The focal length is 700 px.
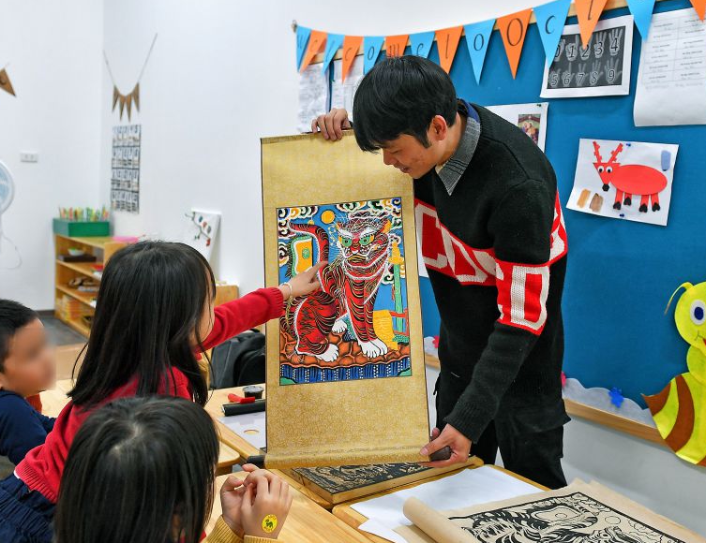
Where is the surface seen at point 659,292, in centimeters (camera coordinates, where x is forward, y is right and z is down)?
(213, 91, 6)

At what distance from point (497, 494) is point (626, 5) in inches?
58.5

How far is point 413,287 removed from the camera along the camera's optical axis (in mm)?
1807

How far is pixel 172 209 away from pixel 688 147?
4.32 meters

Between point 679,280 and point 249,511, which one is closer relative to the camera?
point 249,511

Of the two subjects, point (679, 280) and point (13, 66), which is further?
point (13, 66)

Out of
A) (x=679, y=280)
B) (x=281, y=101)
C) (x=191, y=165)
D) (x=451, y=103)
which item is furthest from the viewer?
(x=191, y=165)

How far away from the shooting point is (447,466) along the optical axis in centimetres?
181

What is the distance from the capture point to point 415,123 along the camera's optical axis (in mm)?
1540

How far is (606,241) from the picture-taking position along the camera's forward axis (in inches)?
89.0

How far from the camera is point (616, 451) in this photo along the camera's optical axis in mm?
2302

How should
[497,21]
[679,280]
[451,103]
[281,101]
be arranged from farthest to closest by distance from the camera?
[281,101] → [497,21] → [679,280] → [451,103]

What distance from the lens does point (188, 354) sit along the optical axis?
138cm

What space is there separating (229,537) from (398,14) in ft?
8.53

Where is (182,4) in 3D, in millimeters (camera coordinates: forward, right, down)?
(5323, -1313, -2058)

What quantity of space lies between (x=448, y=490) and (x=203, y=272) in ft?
2.58

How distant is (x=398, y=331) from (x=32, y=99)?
6.29 metres

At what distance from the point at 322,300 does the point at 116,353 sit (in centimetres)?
66

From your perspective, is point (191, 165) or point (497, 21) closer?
point (497, 21)

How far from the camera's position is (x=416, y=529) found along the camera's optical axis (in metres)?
1.48

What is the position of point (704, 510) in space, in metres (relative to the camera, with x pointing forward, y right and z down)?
(2.07, 1.01, 0.69)

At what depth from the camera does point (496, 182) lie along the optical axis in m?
1.63

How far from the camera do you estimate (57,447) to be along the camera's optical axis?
1332 mm
